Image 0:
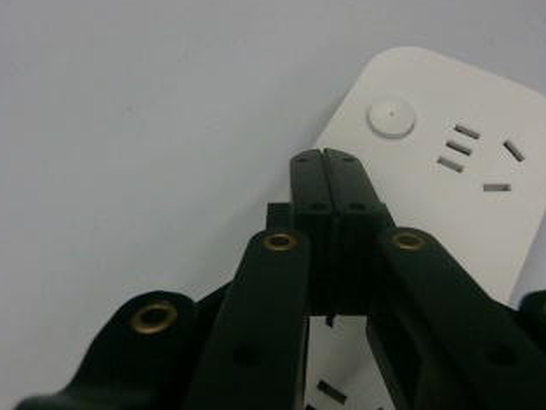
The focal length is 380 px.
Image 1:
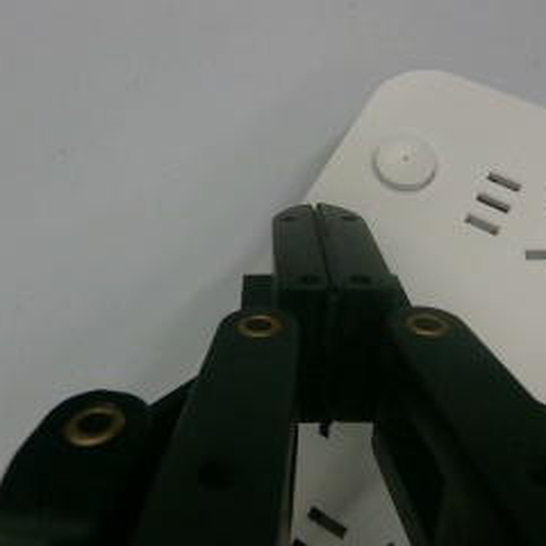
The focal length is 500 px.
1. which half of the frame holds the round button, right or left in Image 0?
right
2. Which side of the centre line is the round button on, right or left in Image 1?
right
